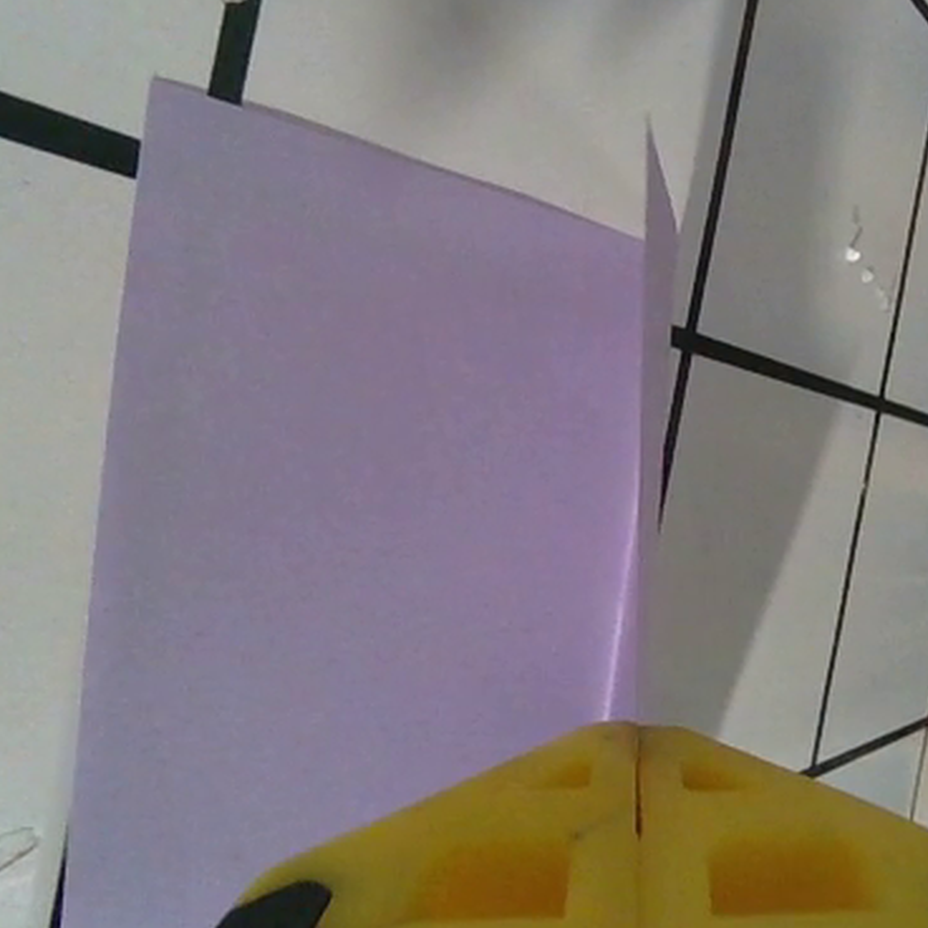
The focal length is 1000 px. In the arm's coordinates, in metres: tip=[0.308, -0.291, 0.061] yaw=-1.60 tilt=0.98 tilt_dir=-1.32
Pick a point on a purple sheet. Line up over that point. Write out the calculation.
Purple sheet: pixel (379, 515)
Spot straight below the gripper: (287, 636)
Gap right in the image ≈ 0.015 m
Gap up in the image ≈ 0.011 m
Image right, in the arm's axes = (cos(yaw), sin(yaw)) = (cos(-1.60), sin(-1.60)) = (-0.029, -1.000)
Image up, in the arm's axes = (-sin(yaw), cos(yaw)) = (1.000, -0.029)
Move = gap right × image right + gap up × image up = 0.015 × (-0.029, -1.000) + 0.011 × (1.000, -0.029) = (0.011, -0.015) m
New position = tip + move = (0.308, -0.291) + (0.011, -0.015) = (0.319, -0.306) m
Length of the move = √(0.011² + (-0.015)²) = 0.019 m
Lined up before moving (within 0.02 m)? 0.019 < 0.02, so yes
